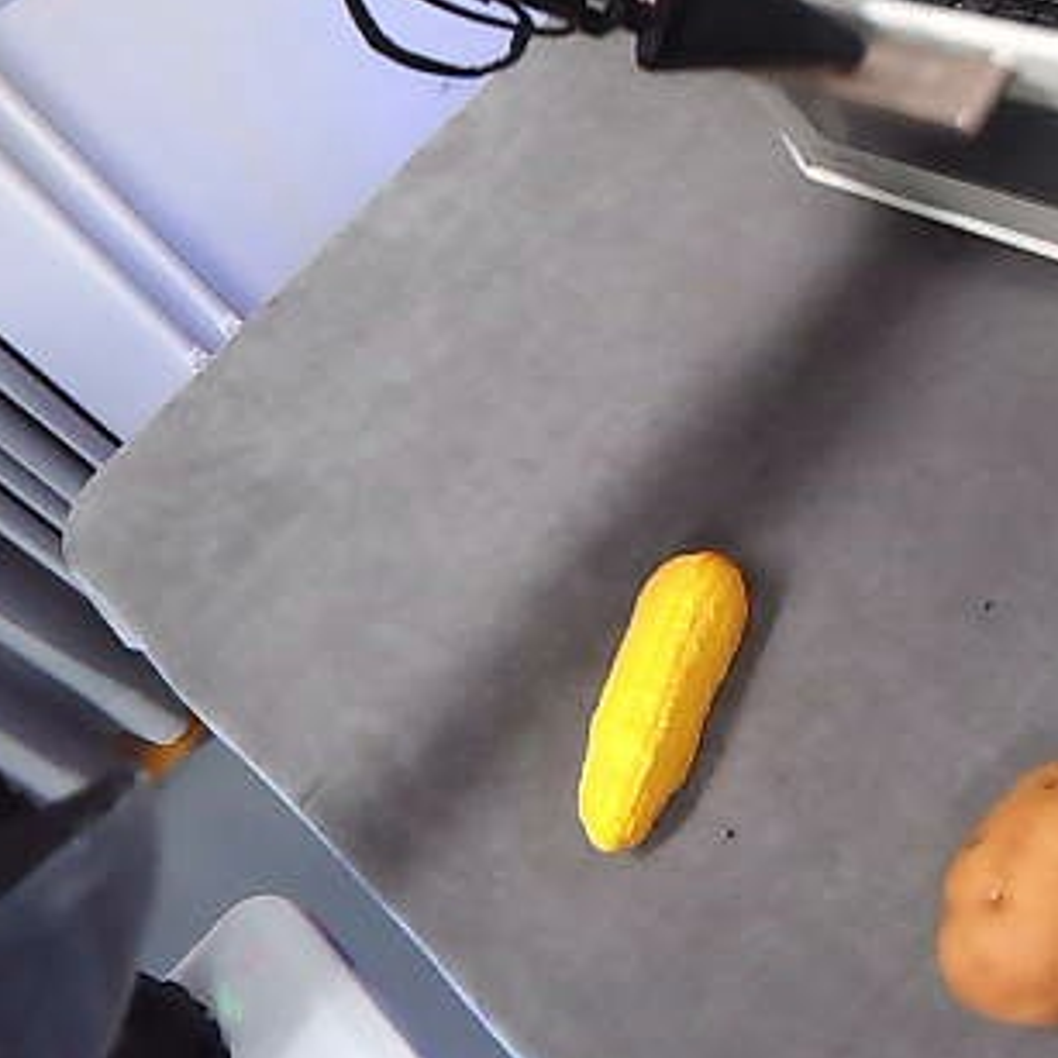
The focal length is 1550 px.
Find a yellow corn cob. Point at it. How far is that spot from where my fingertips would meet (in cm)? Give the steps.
Where the fingertips would meet: at (711, 808), depth ~ 13.4 cm
Yellow corn cob: at (663, 697), depth ~ 63.1 cm
Forward = object depth - fingertip depth = 63.1 - 13.4 = 49.7 cm
Right of the fingertips ~ -2.0 cm
Down from the fingertips ~ 5.1 cm
Total distance = sqrt(forward**2 + right**2 + down**2) = sqrt(49.7**2 + (-2.0)**2 + 5.1**2) = 50.0 cm
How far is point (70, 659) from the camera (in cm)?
171.0
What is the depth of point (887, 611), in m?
0.650
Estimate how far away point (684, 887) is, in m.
0.618
